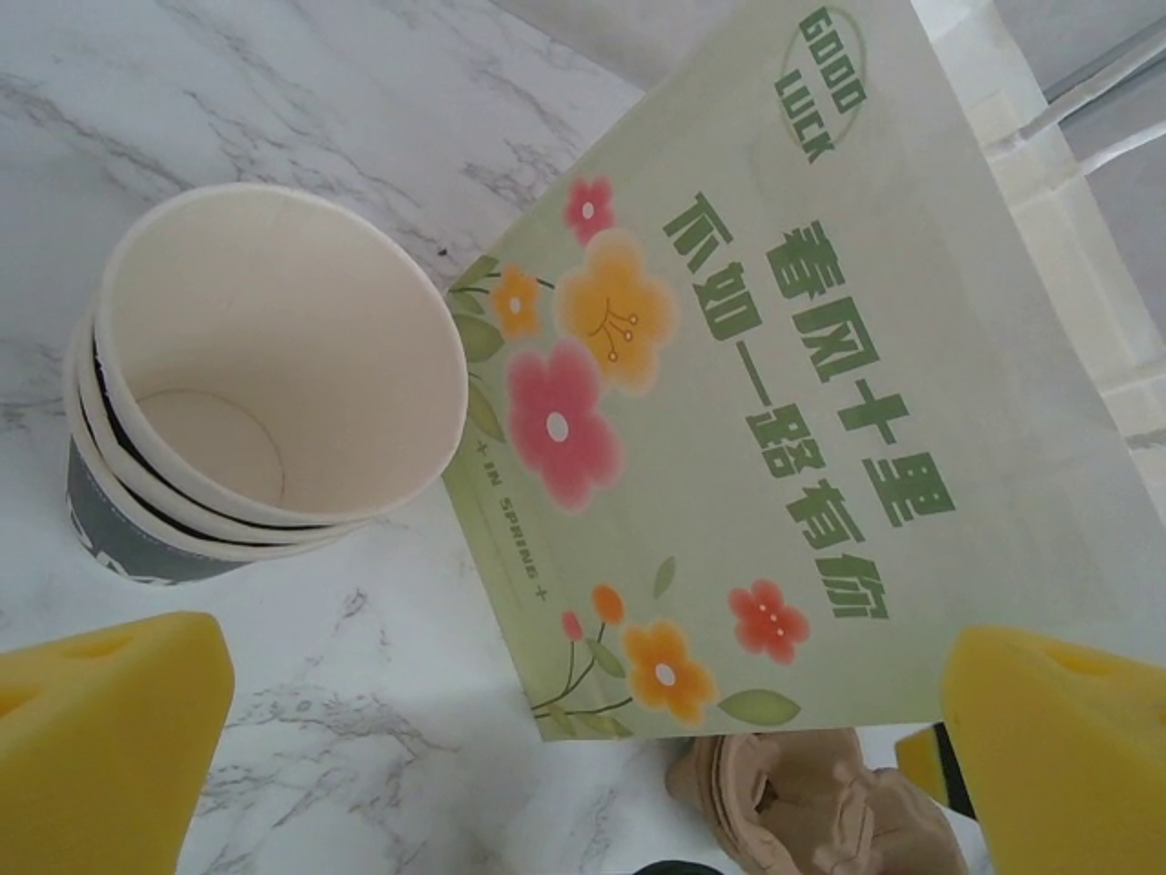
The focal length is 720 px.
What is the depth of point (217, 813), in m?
0.246
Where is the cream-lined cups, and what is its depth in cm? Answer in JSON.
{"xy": [274, 365], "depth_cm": 23.6}
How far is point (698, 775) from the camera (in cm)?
33.9
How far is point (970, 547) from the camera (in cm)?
18.4
